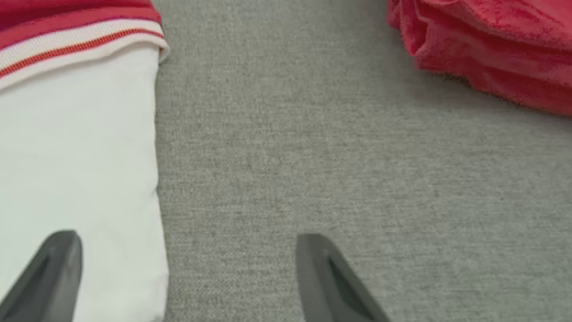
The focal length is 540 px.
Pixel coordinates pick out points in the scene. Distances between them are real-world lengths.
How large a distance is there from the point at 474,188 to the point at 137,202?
4.33 inches

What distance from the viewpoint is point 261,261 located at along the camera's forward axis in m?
0.156

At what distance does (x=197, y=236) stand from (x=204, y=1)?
0.449 ft

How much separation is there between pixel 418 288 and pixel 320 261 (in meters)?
0.071

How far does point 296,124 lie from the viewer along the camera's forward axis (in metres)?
0.200

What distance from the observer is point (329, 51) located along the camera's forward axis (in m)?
0.237

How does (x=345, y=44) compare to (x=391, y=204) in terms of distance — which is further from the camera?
(x=345, y=44)

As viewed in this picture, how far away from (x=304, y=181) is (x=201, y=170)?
33mm

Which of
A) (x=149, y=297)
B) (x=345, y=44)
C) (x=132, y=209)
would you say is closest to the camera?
(x=149, y=297)

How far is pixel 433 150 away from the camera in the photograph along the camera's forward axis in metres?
0.203

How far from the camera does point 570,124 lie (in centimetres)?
22.8

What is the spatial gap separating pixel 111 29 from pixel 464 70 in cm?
13.3

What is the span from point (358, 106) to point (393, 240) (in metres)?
0.061

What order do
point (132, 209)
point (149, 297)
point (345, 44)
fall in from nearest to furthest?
1. point (149, 297)
2. point (132, 209)
3. point (345, 44)

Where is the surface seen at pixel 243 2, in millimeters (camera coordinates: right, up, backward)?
(-20, 72, -258)

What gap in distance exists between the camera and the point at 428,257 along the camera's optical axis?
0.556 feet

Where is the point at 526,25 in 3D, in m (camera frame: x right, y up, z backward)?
(0.075, 0.043, -0.196)

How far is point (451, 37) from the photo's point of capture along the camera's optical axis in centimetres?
19.8

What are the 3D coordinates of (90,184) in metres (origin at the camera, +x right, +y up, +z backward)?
(-0.060, -0.007, -0.160)

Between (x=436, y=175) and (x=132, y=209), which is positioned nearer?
(x=132, y=209)

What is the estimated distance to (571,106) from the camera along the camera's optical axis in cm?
22.3

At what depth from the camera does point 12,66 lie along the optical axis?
184 mm

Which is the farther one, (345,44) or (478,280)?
(345,44)
